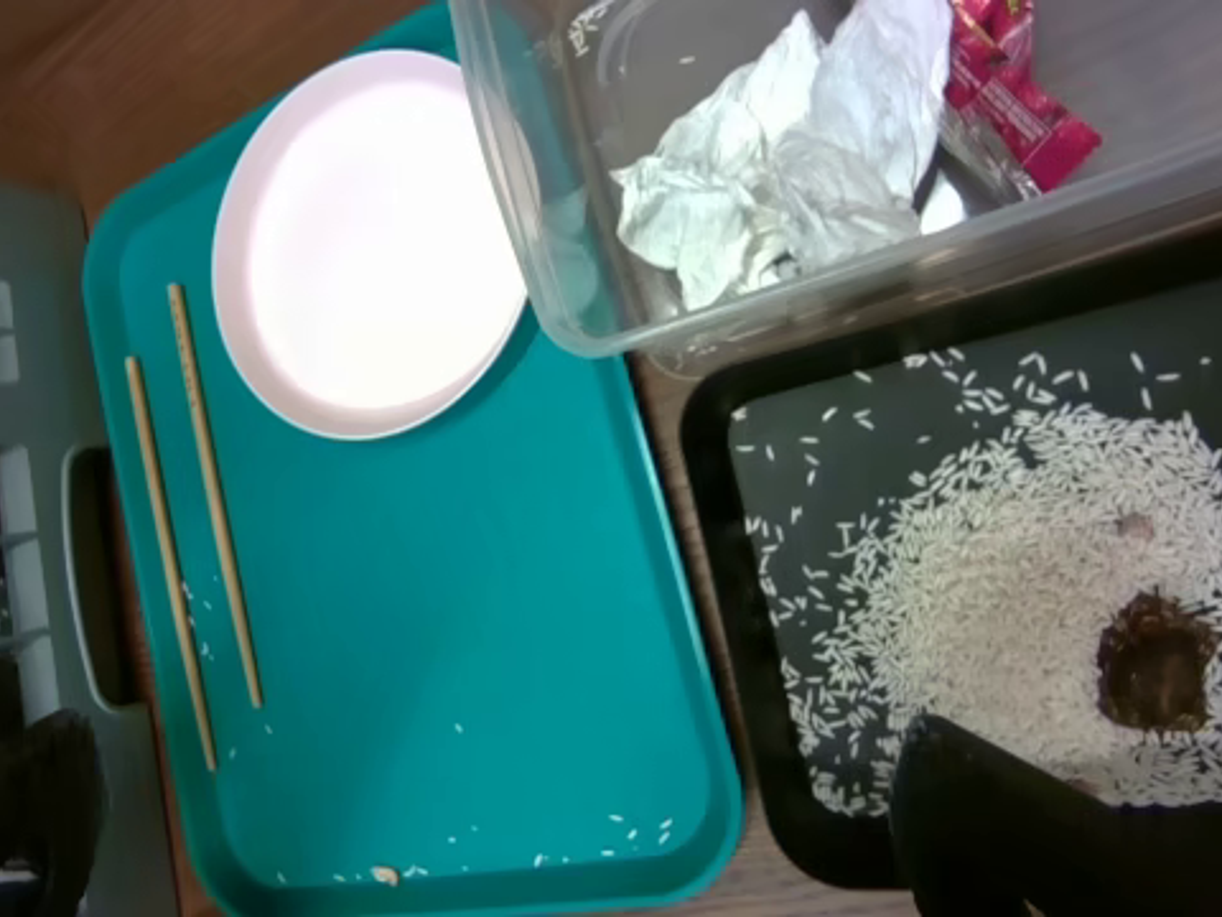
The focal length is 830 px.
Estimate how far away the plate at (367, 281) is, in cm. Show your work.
True size ≈ 18.3 cm
Opposite edges: (305, 82), (408, 426)
Size in the image = √((408 - 305)² + (426 - 82)²) = 359 px
Distance = focal length · true size / size in the image = 830 · 18.3 / 359 = 42.3 cm
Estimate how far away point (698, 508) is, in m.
0.329
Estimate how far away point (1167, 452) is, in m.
0.266
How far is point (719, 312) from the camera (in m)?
0.243
